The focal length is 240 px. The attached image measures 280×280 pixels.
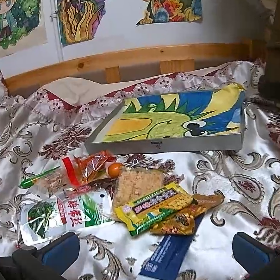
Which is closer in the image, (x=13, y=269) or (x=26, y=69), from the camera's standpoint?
(x=13, y=269)

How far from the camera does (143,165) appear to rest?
0.455m

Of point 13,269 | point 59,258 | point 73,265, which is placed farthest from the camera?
point 73,265

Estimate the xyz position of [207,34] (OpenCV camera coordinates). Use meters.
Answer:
(0.241, -0.404, 0.803)

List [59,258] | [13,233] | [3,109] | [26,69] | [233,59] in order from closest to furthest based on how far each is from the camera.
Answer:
[59,258] < [13,233] < [3,109] < [233,59] < [26,69]

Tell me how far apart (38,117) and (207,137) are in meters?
0.531

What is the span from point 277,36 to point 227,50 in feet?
1.254

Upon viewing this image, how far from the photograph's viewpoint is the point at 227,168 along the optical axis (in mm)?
411

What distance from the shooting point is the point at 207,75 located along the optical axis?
74.5 centimetres

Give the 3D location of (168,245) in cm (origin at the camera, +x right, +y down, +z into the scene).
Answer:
(3.5, 13.1, 27.4)

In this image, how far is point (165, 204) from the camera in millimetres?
325

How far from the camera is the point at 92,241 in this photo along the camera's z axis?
28.7 cm

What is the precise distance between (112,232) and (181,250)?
4.25 inches

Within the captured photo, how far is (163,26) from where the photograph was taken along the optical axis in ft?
2.627

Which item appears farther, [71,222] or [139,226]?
[71,222]

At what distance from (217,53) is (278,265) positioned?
82.4 centimetres

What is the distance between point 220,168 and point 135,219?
0.610 feet

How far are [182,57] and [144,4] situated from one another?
0.820 feet

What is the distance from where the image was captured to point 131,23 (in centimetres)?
80.0

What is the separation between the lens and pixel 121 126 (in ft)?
2.152

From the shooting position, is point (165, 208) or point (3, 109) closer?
point (165, 208)

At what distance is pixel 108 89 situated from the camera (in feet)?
2.559

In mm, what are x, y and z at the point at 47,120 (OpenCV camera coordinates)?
(-294, -71, 719)
